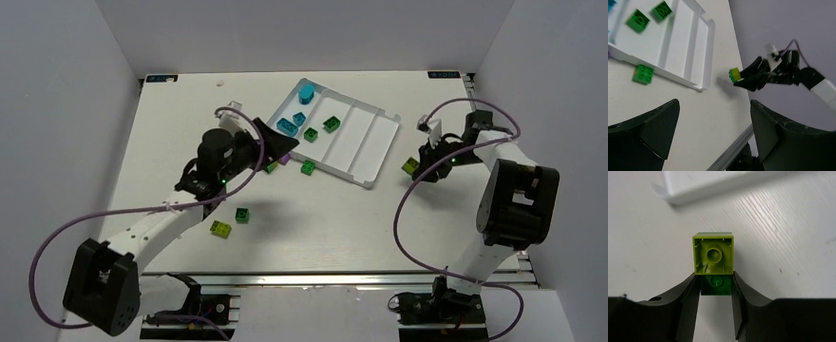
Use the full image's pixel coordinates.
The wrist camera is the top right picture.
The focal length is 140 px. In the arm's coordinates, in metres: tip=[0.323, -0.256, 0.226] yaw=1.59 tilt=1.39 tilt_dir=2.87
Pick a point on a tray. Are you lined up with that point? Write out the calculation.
Tray: pixel (690, 42)
Going straight down, the gripper lands at: (624, 117)
Offset right in the picture: about 0.130 m
Offset up in the picture: about 0.239 m
Picture right, in the arm's axes = (cos(yaw), sin(yaw)) = (cos(1.59), sin(1.59)) = (-0.019, 1.000)
Picture up, in the arm's axes = (-sin(yaw), cos(yaw)) = (-1.000, -0.019)
Move = offset right * picture right + offset up * picture up = 0.130 * (-0.019, 1.000) + 0.239 * (-1.000, -0.019) = (-0.241, 0.125) m
Goal = tip + move = (0.323, -0.256) + (-0.241, 0.125) = (0.082, -0.131) m
Distance to move = sqrt((-0.241)^2 + 0.125^2) = 0.271 m
Lined up (within 0.02 m)? 0.271 >= 0.02, so no
